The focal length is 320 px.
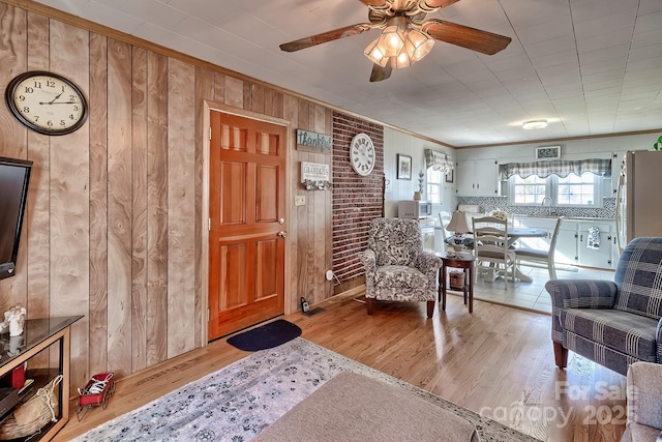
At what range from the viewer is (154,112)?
238 cm

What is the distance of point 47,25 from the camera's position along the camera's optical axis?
1901 millimetres

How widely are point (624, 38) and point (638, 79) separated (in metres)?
1.13

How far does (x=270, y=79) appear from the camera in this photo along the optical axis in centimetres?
303

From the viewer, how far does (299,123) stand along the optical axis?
3.53m

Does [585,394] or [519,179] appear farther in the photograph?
[519,179]

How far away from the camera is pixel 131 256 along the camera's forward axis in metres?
2.29

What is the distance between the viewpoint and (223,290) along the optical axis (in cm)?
291

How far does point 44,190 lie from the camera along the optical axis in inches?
75.5

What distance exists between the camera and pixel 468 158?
7.16m

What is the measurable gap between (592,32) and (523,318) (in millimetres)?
2587

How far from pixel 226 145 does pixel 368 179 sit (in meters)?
2.26

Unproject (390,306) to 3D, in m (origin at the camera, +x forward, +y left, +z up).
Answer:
(3.77, -0.69, -1.00)

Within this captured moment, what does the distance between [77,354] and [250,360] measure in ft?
3.63

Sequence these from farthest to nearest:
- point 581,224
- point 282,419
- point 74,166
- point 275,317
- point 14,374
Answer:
point 581,224, point 275,317, point 74,166, point 14,374, point 282,419

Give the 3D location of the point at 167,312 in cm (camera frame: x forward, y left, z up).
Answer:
(250, 126, -70)

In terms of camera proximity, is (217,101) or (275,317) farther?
(275,317)

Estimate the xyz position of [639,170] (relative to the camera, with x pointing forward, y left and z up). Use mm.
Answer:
(2902, -2758, 453)

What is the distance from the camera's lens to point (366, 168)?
4.50 meters

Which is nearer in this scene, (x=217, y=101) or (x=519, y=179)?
(x=217, y=101)

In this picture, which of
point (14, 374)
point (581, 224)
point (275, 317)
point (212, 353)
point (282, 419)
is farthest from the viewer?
point (581, 224)

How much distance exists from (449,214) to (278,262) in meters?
4.42

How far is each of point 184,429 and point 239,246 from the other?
154 cm
